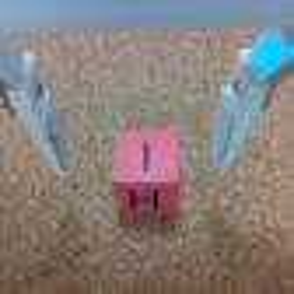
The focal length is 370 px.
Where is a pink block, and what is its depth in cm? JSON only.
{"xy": [145, 176], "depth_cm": 19.2}
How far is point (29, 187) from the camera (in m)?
0.230
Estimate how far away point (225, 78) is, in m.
0.289
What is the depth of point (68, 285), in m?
0.195
